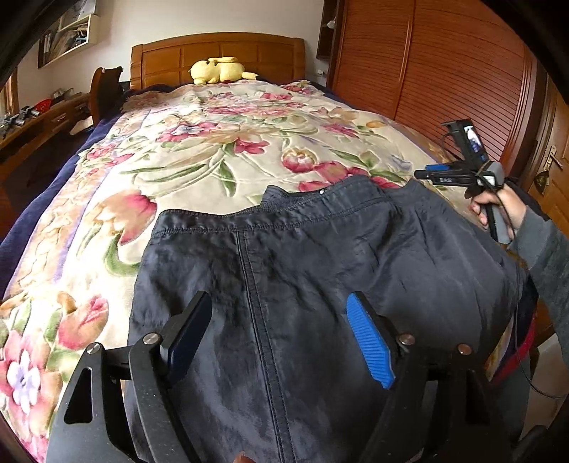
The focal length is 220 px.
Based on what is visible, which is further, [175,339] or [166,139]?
[166,139]

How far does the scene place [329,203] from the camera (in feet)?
0.989

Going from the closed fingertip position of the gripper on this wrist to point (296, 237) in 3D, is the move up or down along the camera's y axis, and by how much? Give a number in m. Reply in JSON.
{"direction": "up", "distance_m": 0.039}

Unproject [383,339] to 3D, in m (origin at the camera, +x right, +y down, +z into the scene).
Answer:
(0.041, 0.039, 0.073)

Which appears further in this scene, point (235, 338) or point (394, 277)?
point (394, 277)

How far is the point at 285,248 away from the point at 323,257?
4.3cm

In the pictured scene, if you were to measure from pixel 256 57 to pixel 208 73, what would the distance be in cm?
49.7

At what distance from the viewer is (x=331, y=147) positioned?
560 mm

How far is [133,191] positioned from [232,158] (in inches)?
8.77

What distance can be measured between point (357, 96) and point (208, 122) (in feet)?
3.609

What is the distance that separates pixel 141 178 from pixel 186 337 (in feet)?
1.374

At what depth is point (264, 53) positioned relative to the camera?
130.2 centimetres

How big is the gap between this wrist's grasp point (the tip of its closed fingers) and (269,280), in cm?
7.1

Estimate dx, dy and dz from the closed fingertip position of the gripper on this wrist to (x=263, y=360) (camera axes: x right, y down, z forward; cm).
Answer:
(-1.1, 5.1, 1.0)

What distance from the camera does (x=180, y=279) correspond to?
17.7 cm

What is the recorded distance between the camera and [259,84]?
1.196m

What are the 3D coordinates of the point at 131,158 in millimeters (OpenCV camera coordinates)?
(-389, -216, 453)

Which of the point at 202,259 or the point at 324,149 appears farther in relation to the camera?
the point at 324,149

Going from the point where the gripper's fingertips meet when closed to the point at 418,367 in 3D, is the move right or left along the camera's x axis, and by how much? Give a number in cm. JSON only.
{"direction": "right", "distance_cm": 4.8}

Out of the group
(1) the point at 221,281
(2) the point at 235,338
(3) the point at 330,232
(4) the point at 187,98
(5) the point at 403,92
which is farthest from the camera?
(4) the point at 187,98

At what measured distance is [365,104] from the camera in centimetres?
115.7

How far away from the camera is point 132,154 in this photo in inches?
18.50

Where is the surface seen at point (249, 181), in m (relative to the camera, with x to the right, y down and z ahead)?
(-0.056, -0.109, 0.393)

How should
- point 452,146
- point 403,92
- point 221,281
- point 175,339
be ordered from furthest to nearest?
point 403,92 → point 452,146 → point 221,281 → point 175,339

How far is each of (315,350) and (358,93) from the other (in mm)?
1569

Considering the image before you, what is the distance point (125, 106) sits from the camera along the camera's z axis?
35.47 inches

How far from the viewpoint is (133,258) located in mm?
239
